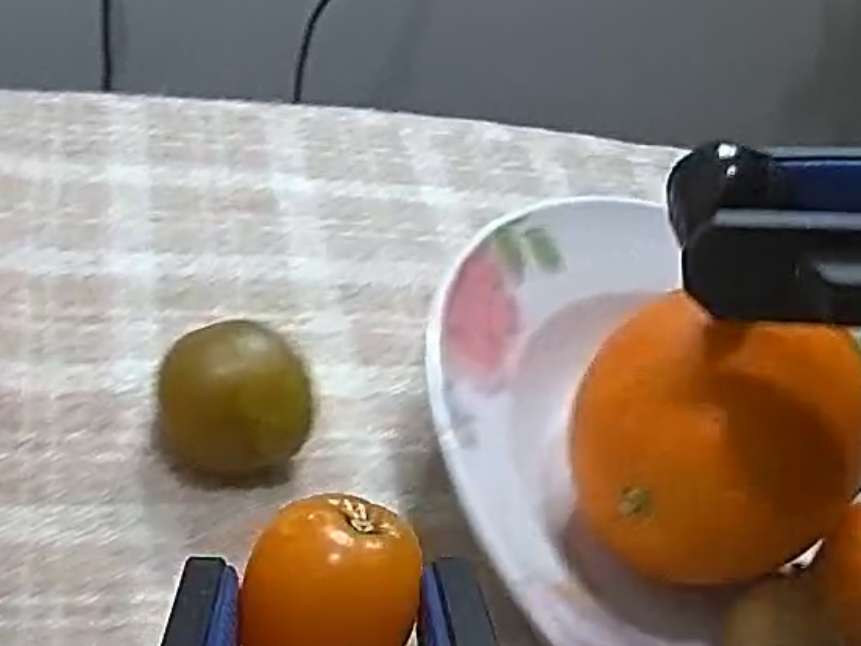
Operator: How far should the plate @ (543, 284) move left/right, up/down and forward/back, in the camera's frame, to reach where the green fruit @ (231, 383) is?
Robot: 7.4 cm to the left; 2.3 cm down; 5.2 cm back.
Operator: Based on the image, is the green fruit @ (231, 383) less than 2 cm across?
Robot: Nope.
